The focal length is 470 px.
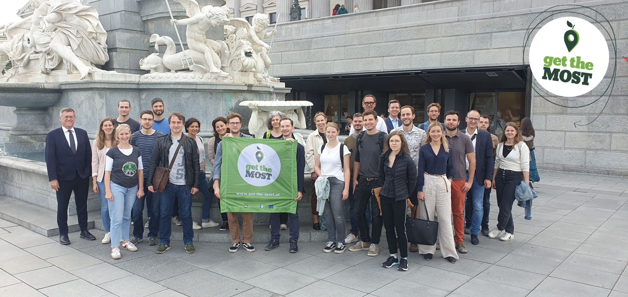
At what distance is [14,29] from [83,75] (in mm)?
3903

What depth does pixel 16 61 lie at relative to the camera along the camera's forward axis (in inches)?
418

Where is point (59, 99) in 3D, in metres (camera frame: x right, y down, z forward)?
(-5.53, -1.06, 10.12)

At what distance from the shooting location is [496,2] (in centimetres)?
1533

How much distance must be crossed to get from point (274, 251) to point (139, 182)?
6.48 ft

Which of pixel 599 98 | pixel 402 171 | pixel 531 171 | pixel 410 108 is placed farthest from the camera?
pixel 599 98

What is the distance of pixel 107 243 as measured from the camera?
6449mm

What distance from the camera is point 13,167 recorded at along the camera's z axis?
321 inches

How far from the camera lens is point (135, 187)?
6.09 m

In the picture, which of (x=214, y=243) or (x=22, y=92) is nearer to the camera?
(x=214, y=243)

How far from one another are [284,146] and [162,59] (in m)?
4.97

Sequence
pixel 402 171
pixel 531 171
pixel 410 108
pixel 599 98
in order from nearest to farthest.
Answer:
pixel 402 171, pixel 410 108, pixel 531 171, pixel 599 98

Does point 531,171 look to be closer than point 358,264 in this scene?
No

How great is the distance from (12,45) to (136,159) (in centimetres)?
754

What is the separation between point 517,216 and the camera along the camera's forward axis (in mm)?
8469

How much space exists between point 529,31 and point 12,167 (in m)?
14.3

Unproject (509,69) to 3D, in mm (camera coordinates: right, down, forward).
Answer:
(6327, -2561, 15102)

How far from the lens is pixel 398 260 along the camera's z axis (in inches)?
227

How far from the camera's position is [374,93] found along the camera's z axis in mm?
20500

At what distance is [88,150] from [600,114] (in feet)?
44.4

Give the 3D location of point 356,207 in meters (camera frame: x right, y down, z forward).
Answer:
(0.56, 0.79, 6.16)

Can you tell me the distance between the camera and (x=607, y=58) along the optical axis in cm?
1334
